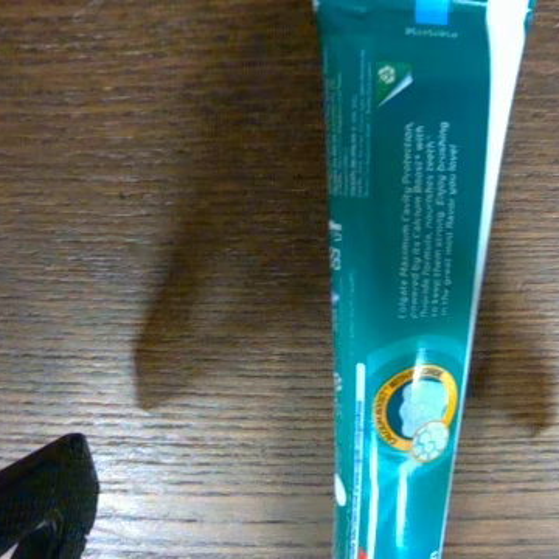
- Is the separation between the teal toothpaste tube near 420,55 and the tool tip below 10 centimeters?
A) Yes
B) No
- A)
